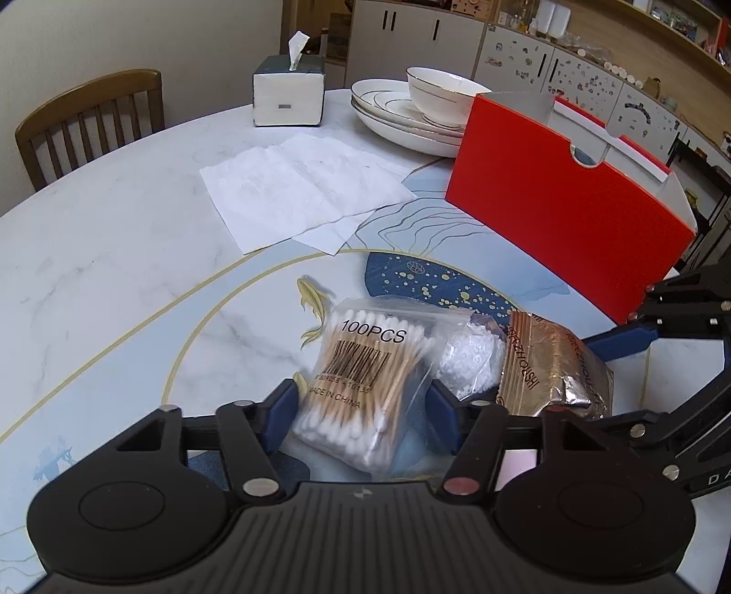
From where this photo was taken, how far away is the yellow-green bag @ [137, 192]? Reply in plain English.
The camera can't see the yellow-green bag from here.
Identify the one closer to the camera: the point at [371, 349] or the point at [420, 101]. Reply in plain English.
The point at [371, 349] is closer to the camera.
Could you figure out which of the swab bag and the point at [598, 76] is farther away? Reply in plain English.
Looks like the point at [598, 76].
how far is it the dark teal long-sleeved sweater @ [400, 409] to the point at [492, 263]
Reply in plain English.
I can't find the dark teal long-sleeved sweater in this picture.
